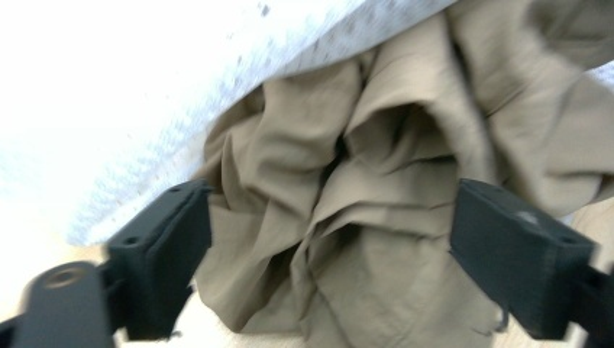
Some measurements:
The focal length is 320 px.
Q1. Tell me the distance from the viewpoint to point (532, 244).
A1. Roughly 6.3 centimetres

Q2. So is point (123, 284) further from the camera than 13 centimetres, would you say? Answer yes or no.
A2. No

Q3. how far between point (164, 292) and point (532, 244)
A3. Roughly 7.7 centimetres

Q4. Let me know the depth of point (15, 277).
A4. Roughly 15.6 centimetres

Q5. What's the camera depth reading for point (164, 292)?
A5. Roughly 6.7 centimetres

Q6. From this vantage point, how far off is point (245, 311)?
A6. Roughly 14.1 centimetres

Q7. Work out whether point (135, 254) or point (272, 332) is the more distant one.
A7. Point (272, 332)

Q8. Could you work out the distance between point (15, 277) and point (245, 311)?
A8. Roughly 12.0 centimetres

